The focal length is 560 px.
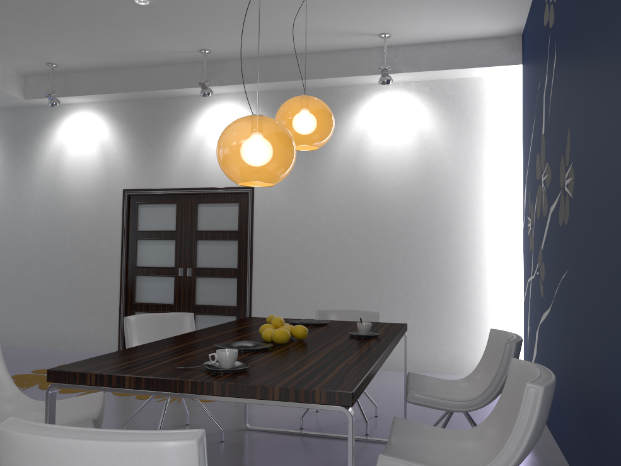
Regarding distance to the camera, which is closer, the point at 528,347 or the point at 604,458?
the point at 604,458

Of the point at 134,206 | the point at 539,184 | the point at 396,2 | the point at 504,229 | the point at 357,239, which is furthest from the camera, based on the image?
the point at 134,206

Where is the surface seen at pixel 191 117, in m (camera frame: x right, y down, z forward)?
(-1.47, -1.42, 6.88)

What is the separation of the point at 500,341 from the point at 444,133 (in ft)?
11.1

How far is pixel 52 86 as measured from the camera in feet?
22.0

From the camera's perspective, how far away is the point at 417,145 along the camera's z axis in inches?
243

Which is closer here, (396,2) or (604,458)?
(604,458)

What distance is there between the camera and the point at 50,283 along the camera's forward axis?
7268 mm

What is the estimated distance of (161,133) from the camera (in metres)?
6.97

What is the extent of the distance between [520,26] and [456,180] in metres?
1.63

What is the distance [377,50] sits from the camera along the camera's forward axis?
6038 mm

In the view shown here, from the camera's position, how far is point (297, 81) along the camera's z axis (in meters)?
6.29

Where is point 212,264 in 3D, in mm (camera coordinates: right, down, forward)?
(-1189, 381, 6753)

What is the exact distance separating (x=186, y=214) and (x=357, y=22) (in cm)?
305

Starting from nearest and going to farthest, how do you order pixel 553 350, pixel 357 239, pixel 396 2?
pixel 553 350
pixel 396 2
pixel 357 239

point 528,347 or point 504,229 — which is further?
point 504,229

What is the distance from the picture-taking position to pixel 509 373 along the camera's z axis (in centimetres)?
229

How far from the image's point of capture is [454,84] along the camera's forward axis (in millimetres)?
6108

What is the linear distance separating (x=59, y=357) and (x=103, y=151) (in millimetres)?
2612

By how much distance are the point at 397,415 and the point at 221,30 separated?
4.02 metres

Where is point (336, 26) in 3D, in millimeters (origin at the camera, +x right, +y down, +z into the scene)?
(261, -2035, 5501)

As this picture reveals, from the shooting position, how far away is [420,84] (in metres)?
6.20

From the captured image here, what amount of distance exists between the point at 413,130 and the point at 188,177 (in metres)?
2.76
